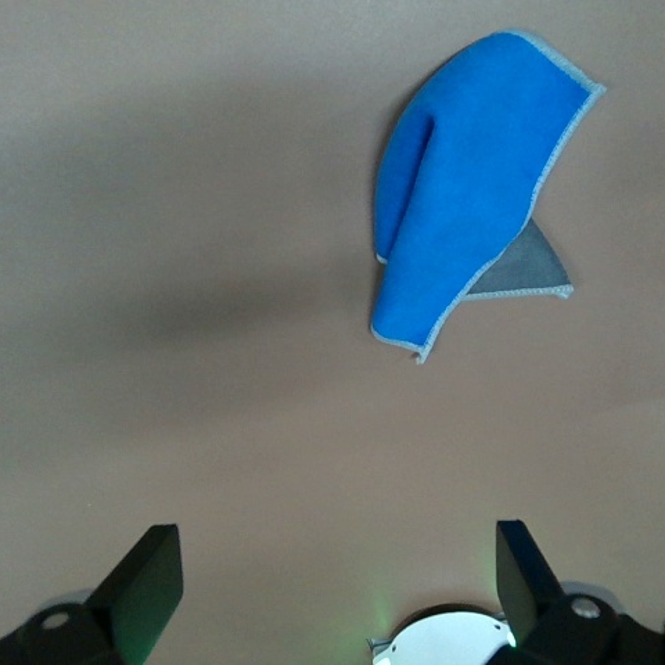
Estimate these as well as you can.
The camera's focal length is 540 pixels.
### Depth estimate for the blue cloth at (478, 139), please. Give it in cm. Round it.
Depth: 33 cm.

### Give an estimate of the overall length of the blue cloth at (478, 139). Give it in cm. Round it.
My estimate is 22 cm.

